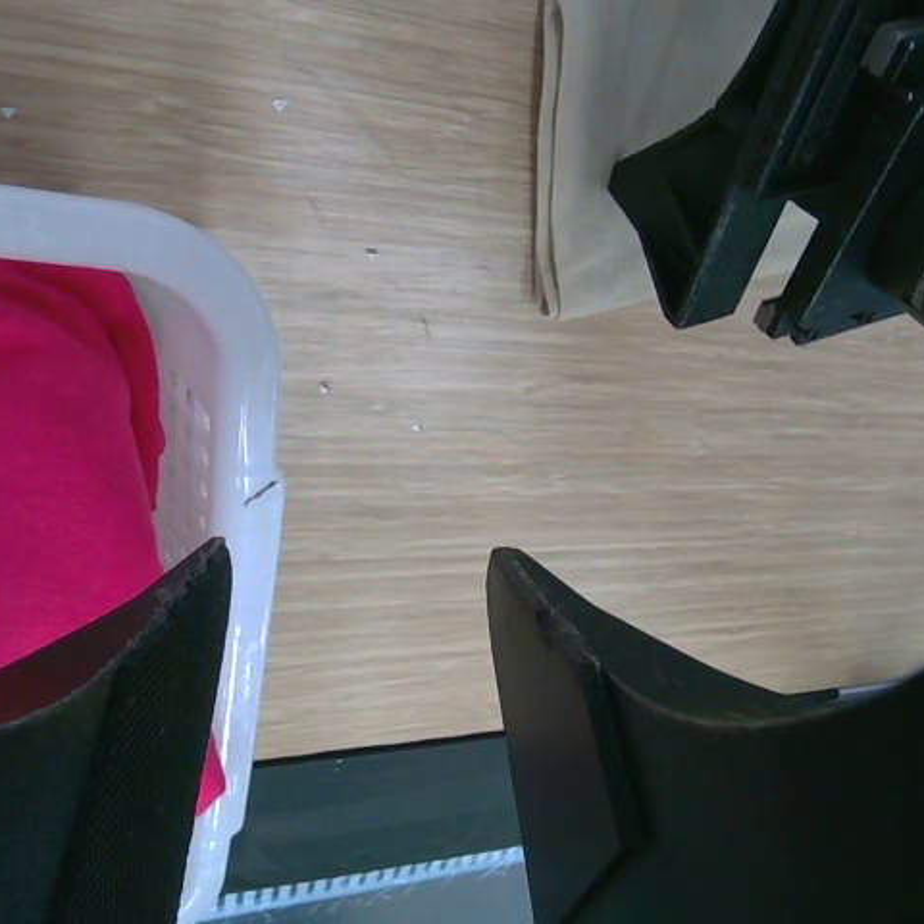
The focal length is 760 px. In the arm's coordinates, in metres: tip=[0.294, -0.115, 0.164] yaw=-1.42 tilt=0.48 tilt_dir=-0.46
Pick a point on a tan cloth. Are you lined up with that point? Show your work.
Tan cloth: pixel (638, 68)
Where the gripper would land: (249, 328)
Error right in the image ≈ 0.146 m
Error up in the image ≈ 0.086 m
Image right, in the arm's axes = (cos(yaw), sin(yaw)) = (cos(-1.42), sin(-1.42)) = (0.150, -0.989)
Image up, in the arm's axes = (-sin(yaw), cos(yaw)) = (0.989, 0.150)
Move = error right * image right + error up * image up = 0.146 * (0.150, -0.989) + 0.086 * (0.989, 0.150) = (0.107, -0.131) m
Target = tip + move = (0.294, -0.115) + (0.107, -0.131) = (0.401, -0.246) m
Distance to move = sqrt(0.107^2 + (-0.131)^2) = 0.169 m
Lined up (within 0.02 m)? 0.169 >= 0.02, so no
